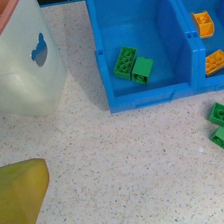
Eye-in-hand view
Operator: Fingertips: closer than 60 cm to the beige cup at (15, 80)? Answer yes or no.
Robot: yes
